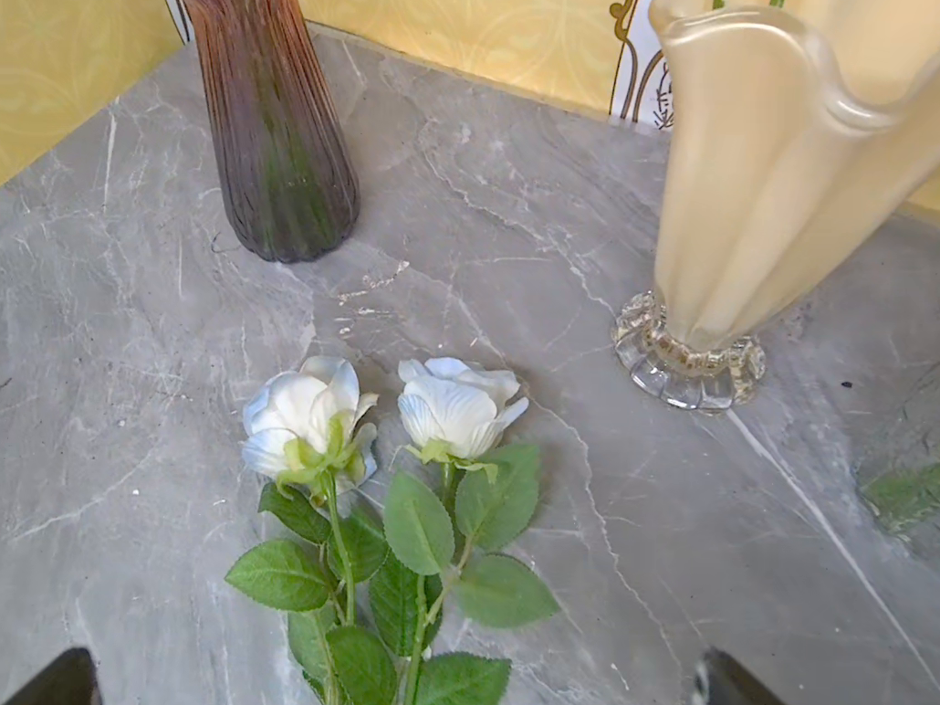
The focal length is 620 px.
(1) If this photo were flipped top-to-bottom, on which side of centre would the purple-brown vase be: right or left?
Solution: left
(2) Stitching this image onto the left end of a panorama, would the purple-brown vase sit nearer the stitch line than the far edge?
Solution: no
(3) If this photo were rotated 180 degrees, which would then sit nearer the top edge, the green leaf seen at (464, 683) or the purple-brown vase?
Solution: the green leaf
